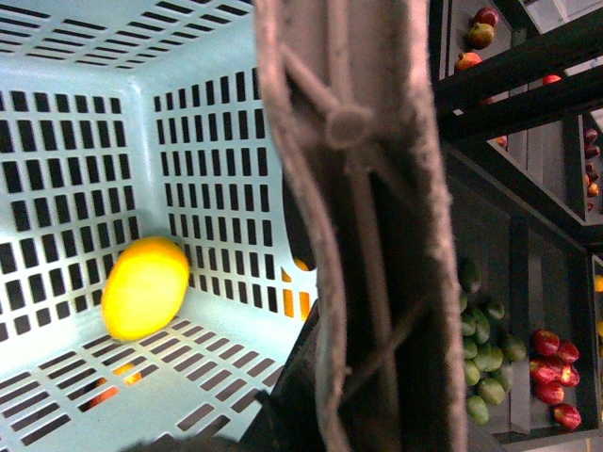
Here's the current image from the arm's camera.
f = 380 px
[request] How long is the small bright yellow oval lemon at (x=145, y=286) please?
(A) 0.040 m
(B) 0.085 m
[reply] B
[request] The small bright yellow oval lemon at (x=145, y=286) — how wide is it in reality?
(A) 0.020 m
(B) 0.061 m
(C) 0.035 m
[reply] B
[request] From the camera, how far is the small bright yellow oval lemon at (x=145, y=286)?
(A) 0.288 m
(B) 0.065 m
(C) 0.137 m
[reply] A
